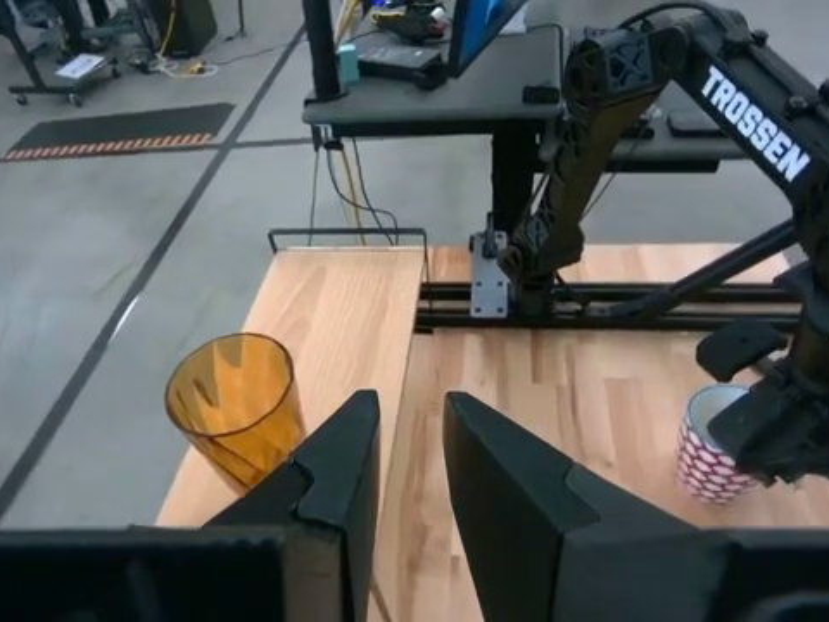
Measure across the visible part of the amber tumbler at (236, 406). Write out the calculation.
Actual span ≈ 8.7 cm
Endpoints: (194, 446), (290, 357)
Apparent span = √((290 − 194)² + (446 − 357)²) = 131 px
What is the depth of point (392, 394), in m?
0.550
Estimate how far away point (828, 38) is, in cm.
272.9
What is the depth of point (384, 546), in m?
0.593
